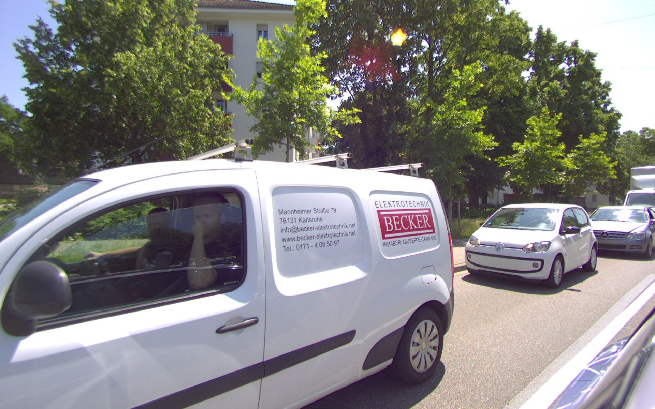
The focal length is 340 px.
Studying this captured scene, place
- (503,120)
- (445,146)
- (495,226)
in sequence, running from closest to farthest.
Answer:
1. (495,226)
2. (445,146)
3. (503,120)

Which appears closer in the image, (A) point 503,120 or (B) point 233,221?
(B) point 233,221

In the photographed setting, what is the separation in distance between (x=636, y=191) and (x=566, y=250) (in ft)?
47.9

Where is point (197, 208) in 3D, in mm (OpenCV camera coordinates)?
(-716, 45, 1935)

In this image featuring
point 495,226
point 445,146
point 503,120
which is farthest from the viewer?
point 503,120

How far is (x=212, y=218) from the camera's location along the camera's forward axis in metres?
1.91

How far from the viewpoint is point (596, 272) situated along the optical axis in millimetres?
7201

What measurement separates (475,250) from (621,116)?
35.5 meters

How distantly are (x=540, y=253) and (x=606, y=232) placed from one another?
6.02 meters

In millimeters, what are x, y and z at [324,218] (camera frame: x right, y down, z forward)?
(9, 116, 2284)

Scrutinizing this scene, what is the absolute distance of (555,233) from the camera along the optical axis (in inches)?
241

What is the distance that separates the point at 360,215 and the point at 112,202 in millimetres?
1566

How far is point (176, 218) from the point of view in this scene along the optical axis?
162cm

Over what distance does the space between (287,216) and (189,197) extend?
583 millimetres

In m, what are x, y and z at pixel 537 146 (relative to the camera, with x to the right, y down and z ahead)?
(11.10, -2.71, 17.55)

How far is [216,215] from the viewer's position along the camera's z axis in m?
2.03

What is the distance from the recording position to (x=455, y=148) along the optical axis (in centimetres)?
1259

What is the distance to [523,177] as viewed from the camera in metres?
18.1

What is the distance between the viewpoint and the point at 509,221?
803cm

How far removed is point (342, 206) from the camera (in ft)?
8.03

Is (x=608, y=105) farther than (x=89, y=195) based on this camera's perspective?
Yes

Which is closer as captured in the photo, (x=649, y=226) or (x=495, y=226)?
(x=495, y=226)

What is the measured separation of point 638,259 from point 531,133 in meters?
11.6
